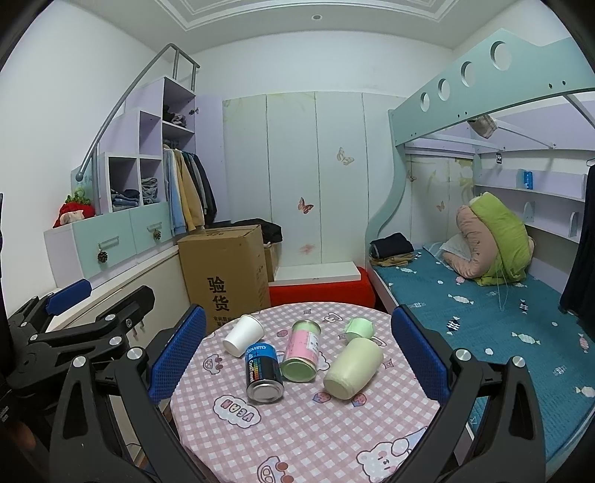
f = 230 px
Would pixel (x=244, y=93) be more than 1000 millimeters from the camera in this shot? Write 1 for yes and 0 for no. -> 1
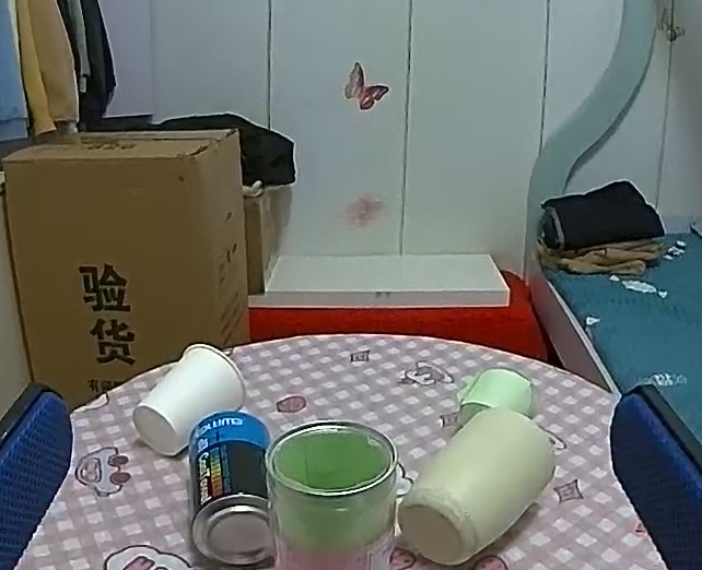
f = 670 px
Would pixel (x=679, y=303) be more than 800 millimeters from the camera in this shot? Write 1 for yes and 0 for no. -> 1
